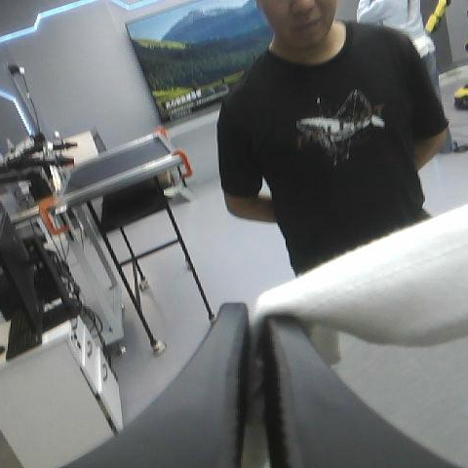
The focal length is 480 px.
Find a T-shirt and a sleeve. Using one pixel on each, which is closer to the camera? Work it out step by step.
T-shirt: pixel (328, 131), depth ≈ 91.7 cm
Sleeve: pixel (241, 175), depth ≈ 103.8 cm
Compare the depths: 91.7 < 103.8
Closer: T-shirt
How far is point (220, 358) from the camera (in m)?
0.088
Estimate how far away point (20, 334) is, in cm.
200.6
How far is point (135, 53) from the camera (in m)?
4.499
